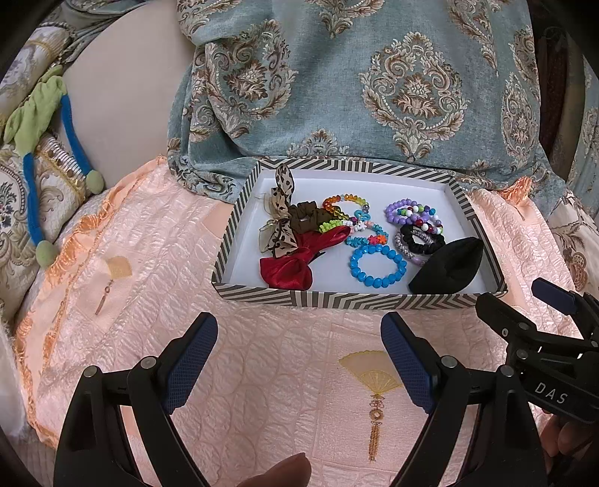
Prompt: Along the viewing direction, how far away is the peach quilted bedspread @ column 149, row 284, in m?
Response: 0.208 metres

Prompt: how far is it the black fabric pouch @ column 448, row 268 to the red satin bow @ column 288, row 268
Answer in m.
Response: 0.164 metres

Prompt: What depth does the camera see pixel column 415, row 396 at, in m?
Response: 0.061 metres

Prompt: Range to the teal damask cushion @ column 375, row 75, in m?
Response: 0.297 metres

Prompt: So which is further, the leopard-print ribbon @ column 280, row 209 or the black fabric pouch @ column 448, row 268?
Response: The leopard-print ribbon

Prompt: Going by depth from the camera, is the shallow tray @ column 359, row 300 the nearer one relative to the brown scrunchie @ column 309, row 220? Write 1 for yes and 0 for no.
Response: 1

